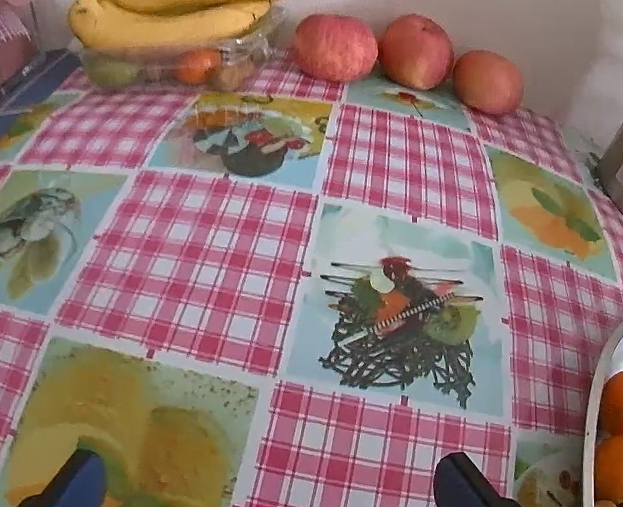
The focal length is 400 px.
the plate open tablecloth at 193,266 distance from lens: 21.6 cm
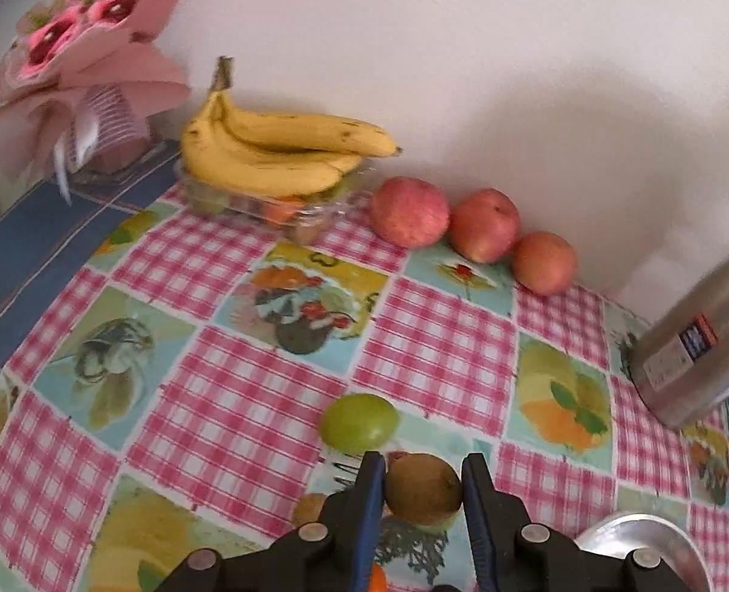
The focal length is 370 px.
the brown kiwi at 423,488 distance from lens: 10.4 cm
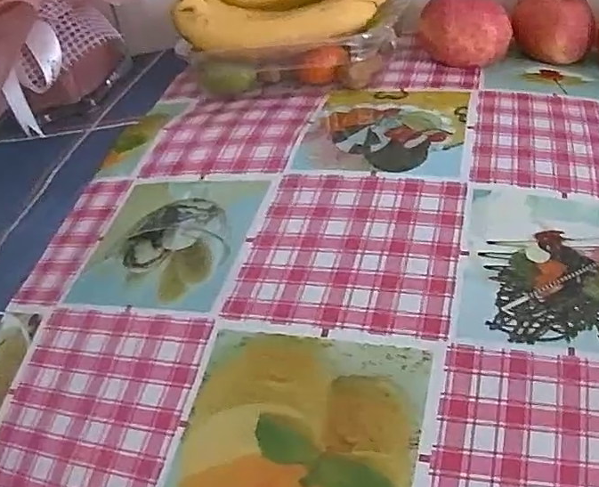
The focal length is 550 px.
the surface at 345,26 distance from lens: 42.5 cm
